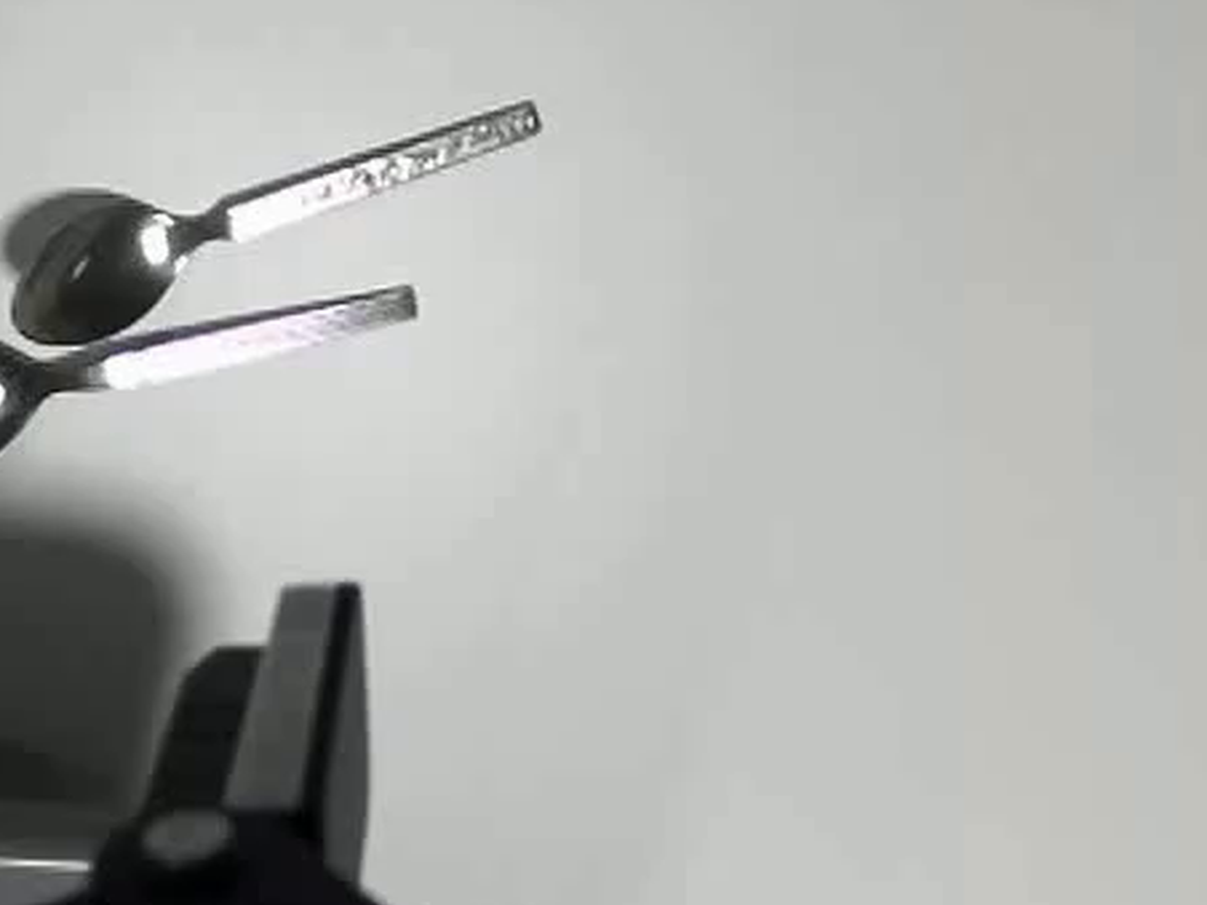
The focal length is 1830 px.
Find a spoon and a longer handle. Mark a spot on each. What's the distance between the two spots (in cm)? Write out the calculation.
Spoon: pixel (102, 268), depth ≈ 41.4 cm
Longer handle: pixel (399, 161), depth ≈ 43.2 cm
Difference across the image ≈ 7.1 cm
Depth difference = 43.2 − 41.4 = 1.8 cm
Straight-line distance = √(difference across the image² + depth difference²) = √(7.1² + 1.8²) = 7.3 cm
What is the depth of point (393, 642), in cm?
49.0
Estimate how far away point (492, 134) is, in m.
0.435
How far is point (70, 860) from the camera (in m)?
0.377
